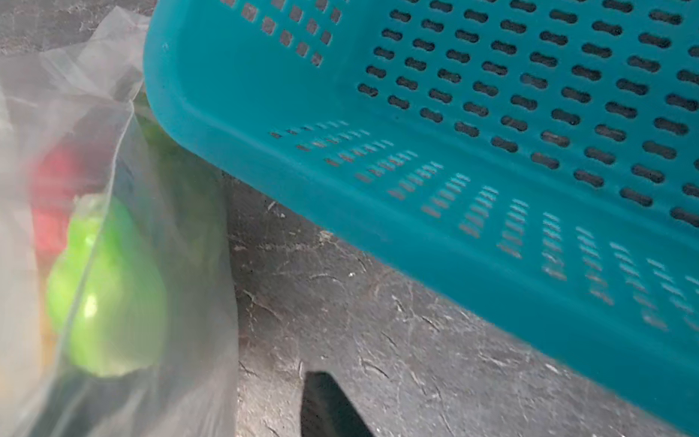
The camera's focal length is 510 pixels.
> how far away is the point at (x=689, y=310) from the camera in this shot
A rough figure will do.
168mm
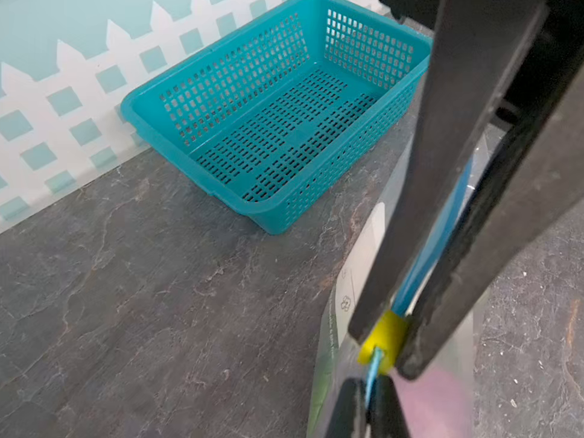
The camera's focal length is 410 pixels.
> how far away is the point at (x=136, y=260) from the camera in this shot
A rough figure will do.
526mm
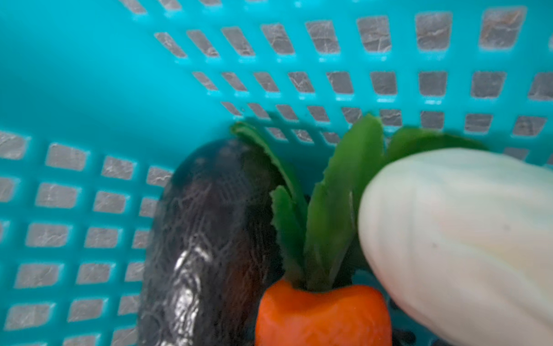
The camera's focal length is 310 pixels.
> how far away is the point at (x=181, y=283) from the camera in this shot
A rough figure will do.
89mm
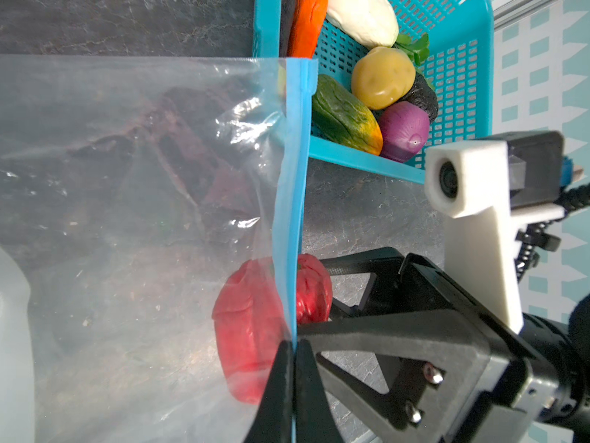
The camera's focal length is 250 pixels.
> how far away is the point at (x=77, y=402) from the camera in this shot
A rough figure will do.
182mm
